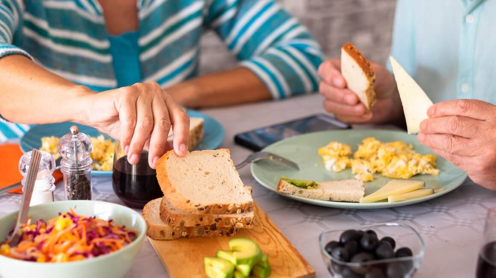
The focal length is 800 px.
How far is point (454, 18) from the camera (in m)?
1.12
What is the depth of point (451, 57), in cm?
114.9
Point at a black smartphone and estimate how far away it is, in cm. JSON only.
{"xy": [287, 130], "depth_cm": 109.5}
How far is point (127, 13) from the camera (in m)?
1.33
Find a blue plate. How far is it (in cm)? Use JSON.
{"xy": [63, 128], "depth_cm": 108.0}
